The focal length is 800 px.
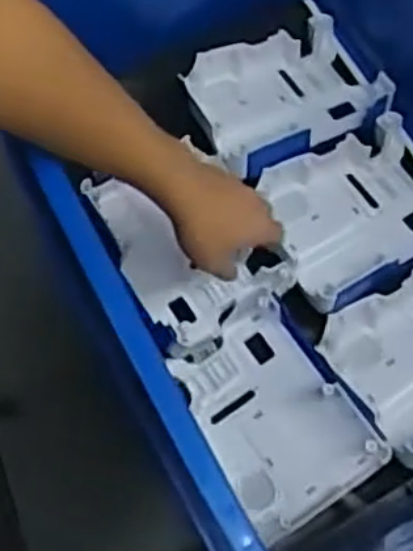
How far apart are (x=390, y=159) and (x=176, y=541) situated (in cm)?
50.7

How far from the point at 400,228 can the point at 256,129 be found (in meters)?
0.185

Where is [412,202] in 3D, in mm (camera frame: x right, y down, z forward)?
(212, -76, 828)

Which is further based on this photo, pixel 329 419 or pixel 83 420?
pixel 83 420

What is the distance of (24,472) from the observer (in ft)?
3.193

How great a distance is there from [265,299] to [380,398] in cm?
14.1

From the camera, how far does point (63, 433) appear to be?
1.016 metres

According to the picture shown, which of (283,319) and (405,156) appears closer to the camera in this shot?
(283,319)

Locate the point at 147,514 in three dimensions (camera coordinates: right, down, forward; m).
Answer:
(-0.072, 0.286, 0.984)

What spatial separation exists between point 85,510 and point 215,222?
54.2 centimetres

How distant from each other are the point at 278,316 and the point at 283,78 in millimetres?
272

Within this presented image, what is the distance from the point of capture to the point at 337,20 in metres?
0.890

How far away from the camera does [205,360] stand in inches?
30.15

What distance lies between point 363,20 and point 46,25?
53.9cm

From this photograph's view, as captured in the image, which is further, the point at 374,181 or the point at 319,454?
the point at 374,181

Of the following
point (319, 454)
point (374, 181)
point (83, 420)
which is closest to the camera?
point (319, 454)

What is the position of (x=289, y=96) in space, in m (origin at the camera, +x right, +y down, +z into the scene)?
(0.090, -0.195, 0.859)

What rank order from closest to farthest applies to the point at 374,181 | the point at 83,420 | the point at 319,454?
1. the point at 319,454
2. the point at 374,181
3. the point at 83,420

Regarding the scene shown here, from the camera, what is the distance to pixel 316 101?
859mm

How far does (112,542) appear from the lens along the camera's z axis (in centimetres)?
95.0

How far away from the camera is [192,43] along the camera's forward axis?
86.4cm

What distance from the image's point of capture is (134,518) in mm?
975

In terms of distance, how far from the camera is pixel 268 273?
76.8 centimetres
